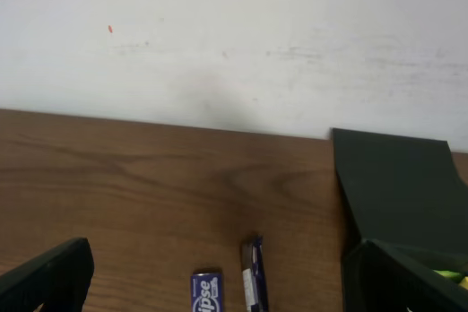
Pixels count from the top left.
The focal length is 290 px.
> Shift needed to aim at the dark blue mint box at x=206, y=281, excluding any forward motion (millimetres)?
21 mm left / 235 mm down
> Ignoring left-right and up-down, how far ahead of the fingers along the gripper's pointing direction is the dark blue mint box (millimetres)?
184 mm
